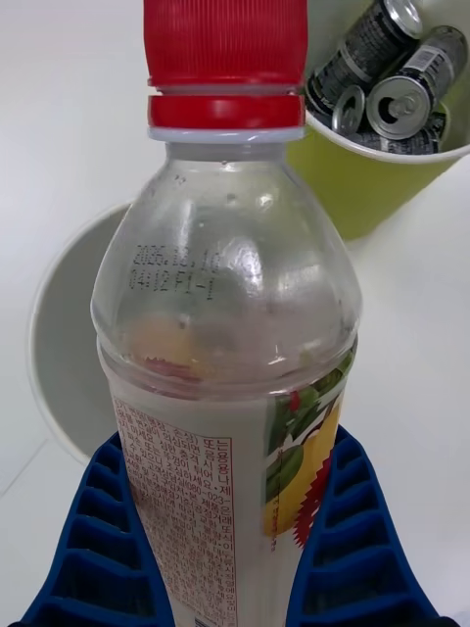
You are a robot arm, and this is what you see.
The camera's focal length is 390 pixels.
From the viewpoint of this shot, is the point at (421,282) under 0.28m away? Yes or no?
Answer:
No
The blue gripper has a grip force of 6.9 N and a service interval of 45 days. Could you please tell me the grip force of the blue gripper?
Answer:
The blue gripper has a grip force of 6.9 N.
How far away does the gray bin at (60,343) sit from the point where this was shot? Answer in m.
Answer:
It's 0.282m away.
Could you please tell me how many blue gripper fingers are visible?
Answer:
Two fingers
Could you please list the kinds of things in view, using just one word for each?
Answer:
Bottle, cans, bins, gripper
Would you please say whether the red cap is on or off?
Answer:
The red cap is on.
